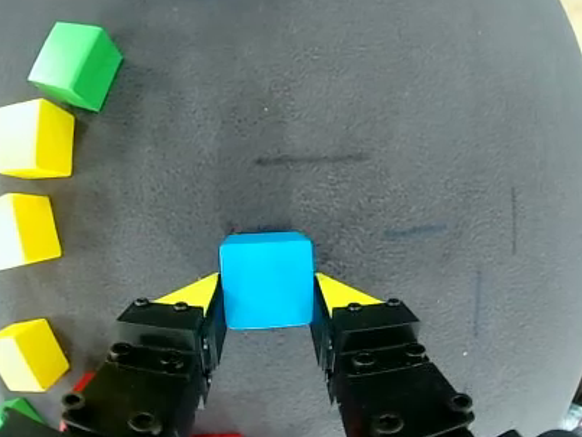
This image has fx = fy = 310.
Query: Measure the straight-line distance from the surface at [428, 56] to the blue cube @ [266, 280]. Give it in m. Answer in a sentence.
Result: In the real scene, the surface at [428, 56] and the blue cube @ [266, 280] are separated by 0.141 m, point to point.
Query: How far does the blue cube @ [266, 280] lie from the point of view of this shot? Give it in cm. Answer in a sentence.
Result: From where the picture was taken, the blue cube @ [266, 280] is about 9.9 cm away.
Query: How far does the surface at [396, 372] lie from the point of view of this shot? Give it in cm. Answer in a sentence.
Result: From the viewpoint of this photo, the surface at [396, 372] is 6.8 cm away.
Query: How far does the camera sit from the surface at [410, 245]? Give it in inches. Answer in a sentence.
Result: The surface at [410, 245] sits 5.4 in from the camera.
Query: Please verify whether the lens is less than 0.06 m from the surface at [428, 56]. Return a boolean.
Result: false
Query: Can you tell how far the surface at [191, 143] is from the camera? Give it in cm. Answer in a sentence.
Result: The estimated depth of the surface at [191, 143] from the camera is 12.4 cm.
